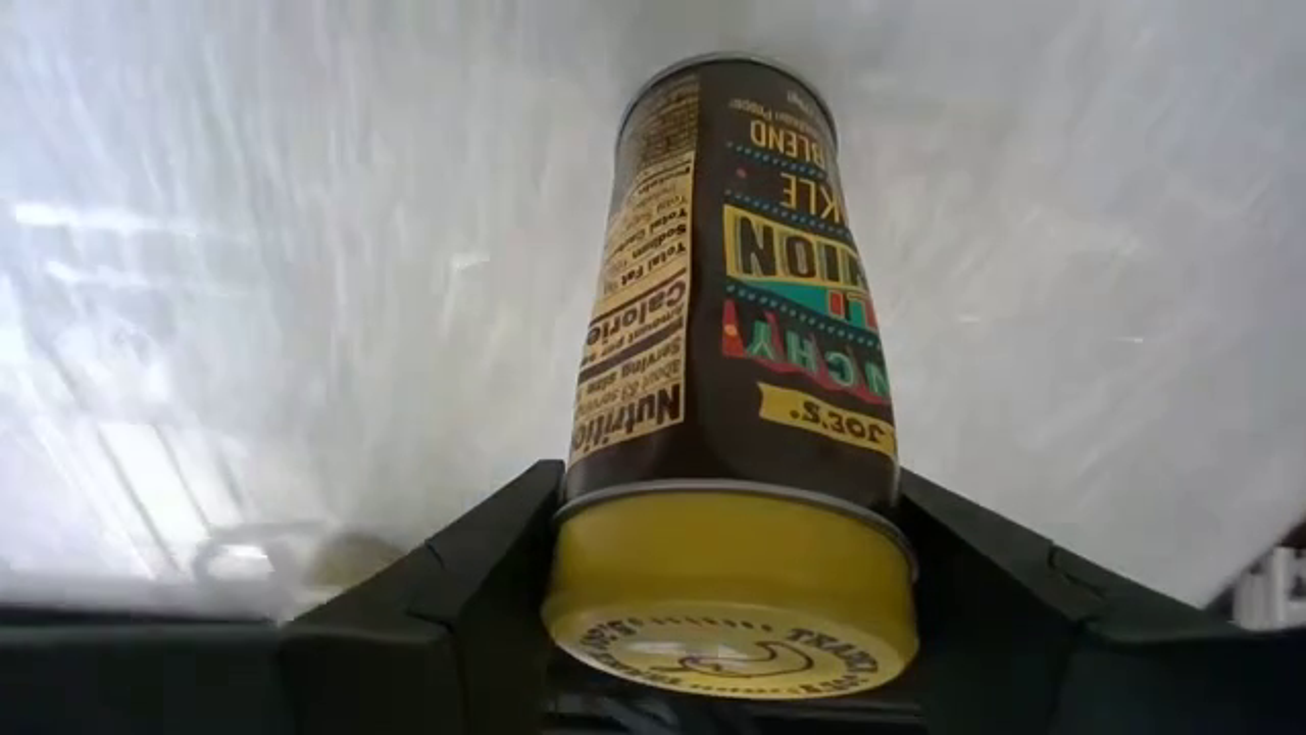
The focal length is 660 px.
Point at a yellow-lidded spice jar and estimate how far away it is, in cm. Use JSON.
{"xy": [731, 368], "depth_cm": 8.1}
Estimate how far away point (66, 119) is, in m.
0.16
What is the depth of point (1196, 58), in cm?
15.0
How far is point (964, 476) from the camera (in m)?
0.24
